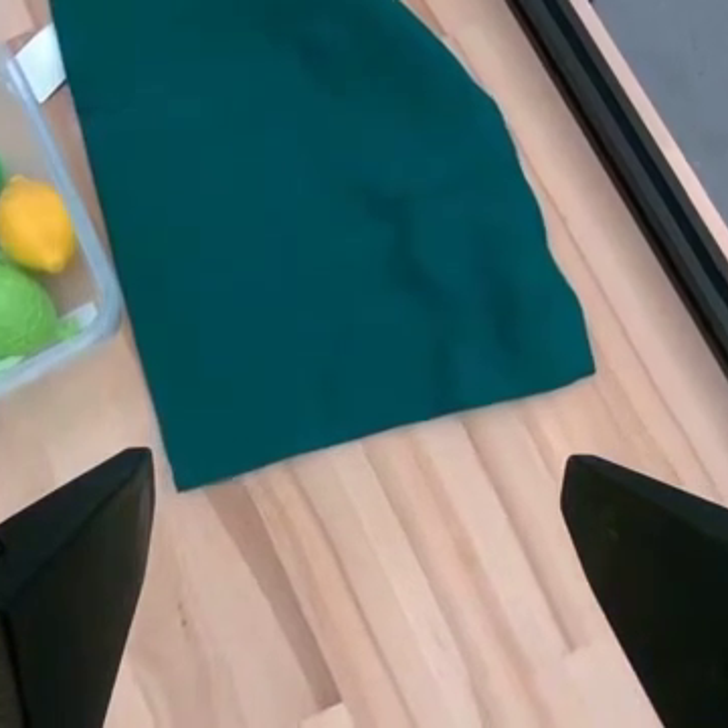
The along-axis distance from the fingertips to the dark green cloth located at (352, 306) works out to 9.7in.
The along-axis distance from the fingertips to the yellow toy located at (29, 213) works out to 9.6in.
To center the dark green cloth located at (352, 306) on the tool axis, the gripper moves 0.9in to the right and 1.5in down.
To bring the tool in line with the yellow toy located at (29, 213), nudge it left.
